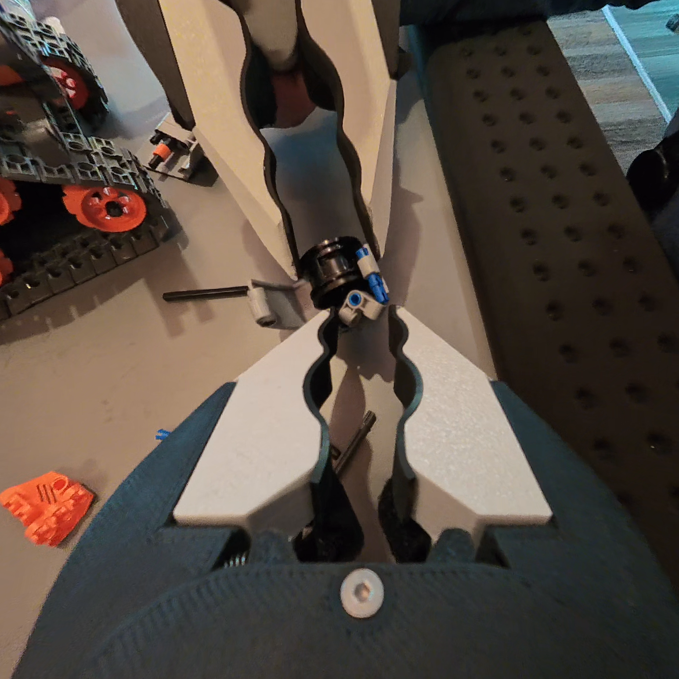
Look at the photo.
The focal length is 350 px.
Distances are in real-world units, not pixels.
distance from pixel x=282, y=523 to pixel x=549, y=188 is roughly 21 centimetres
Pixel x=598, y=498 sits 6 centimetres from the camera.
Measured point to point, pixel x=598, y=498 and pixel x=317, y=118 are 27 centimetres apart.
Pixel x=282, y=523 sits 7 centimetres from the camera.
Pixel x=317, y=118 is farther from the camera than pixel x=132, y=265 by 3 centimetres.
Of pixel x=549, y=188 and pixel x=341, y=17, the one in front from the camera's view is pixel x=341, y=17.
The depth of pixel x=61, y=123 is 21 centimetres.
